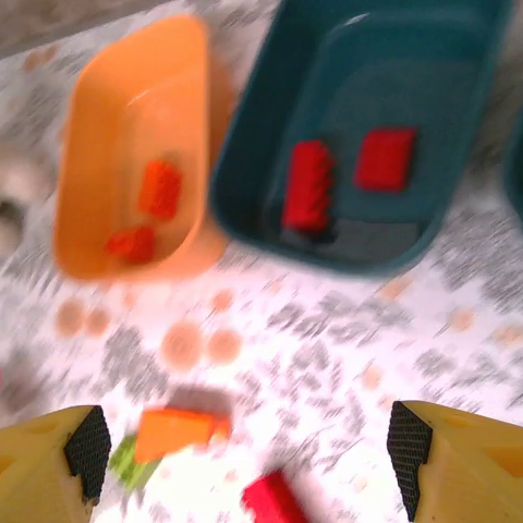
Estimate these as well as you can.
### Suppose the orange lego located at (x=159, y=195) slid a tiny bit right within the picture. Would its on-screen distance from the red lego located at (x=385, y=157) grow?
no

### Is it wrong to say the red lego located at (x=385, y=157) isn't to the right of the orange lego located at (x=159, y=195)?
yes

